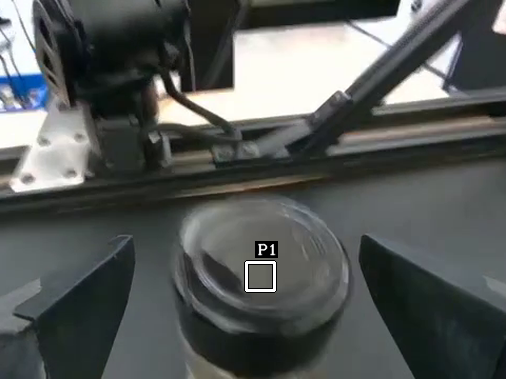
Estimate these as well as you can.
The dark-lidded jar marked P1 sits 42 mm from the gripper's fingertips.
